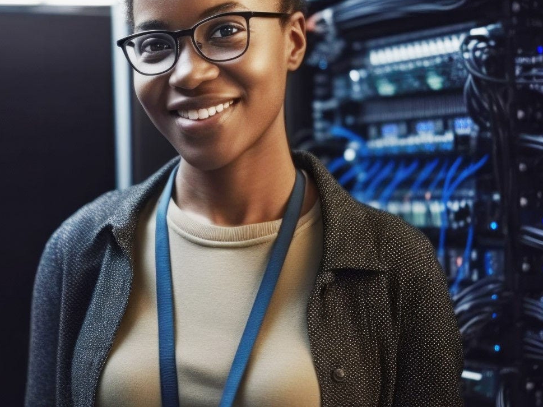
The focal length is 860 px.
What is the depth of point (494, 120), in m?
1.669
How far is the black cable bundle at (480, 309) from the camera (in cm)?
168.8
